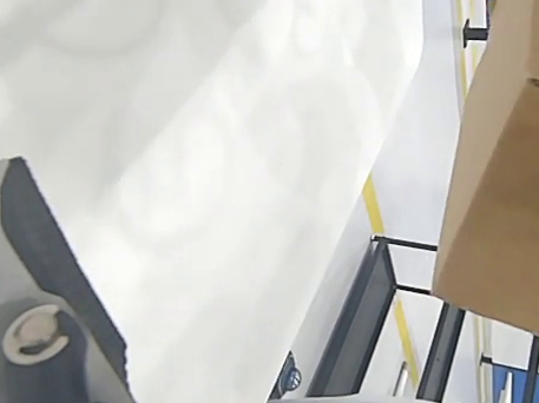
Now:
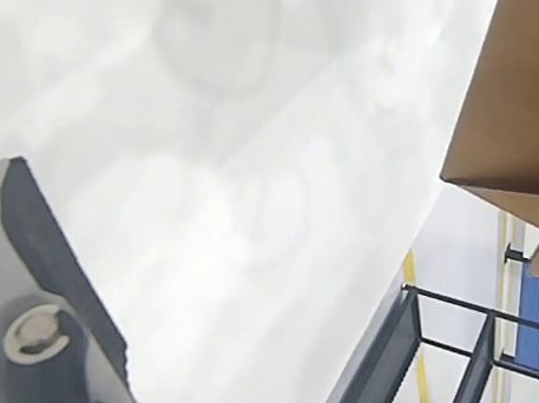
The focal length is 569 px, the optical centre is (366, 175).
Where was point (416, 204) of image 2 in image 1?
[353, 162]
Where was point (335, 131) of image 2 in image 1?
[236, 112]
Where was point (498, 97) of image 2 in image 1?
moved
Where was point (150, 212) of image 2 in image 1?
hidden
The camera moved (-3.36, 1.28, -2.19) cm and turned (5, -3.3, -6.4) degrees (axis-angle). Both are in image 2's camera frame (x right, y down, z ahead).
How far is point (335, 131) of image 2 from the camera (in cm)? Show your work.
Same point in image 1: (236, 112)
Lens distortion: small
Without the rotation = (236, 112) rotated by (-5, 3.3, 6.4) degrees = (276, 150)
Disparity in x = 276 - 335 = -59 px
Pixels from centre = 276 - 366 = -90 px
Depth = (focal length * move right - pixels from centre * move ahead) / disparity = (569 * (-3.36) - (-90) * (-2.19)) / (-59) = (-1911.84 - 197.1) / (-59) = -2108.94 / (-59) = 35.7 cm
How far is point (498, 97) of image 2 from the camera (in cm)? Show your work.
Same point in image 1: it moved, so can't triangulate
Estimated depth ≈ 15.6 cm
